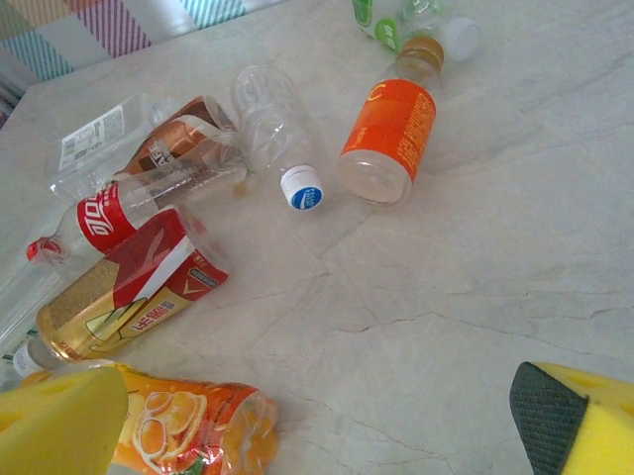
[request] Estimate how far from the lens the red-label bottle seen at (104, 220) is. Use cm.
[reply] 34
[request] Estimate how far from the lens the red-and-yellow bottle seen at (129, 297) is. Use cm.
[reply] 29
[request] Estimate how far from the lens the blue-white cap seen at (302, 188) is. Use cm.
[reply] 29
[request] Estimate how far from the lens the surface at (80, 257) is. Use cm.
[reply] 37
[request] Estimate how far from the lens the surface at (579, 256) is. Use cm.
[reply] 24
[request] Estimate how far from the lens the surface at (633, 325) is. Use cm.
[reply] 22
